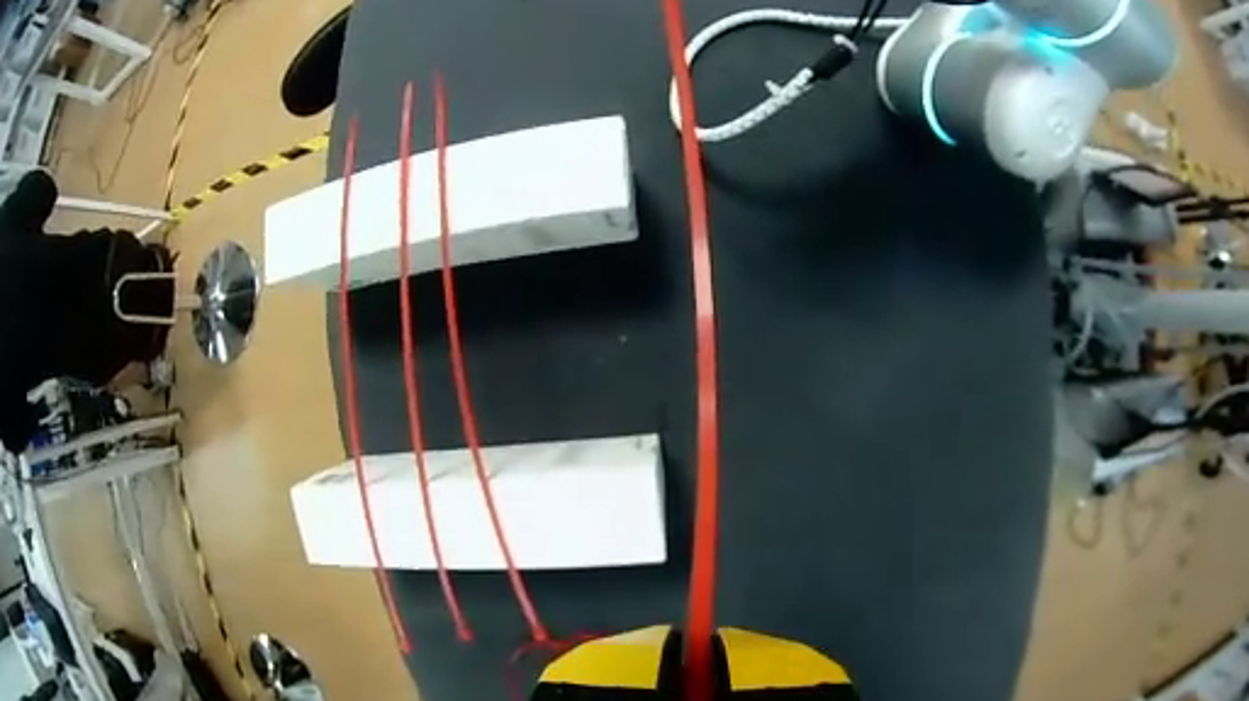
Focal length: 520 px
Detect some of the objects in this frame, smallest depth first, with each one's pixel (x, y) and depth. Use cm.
white rectangular block: [553, 188], 27.8 cm
white rectangular block: [566, 505], 30.4 cm

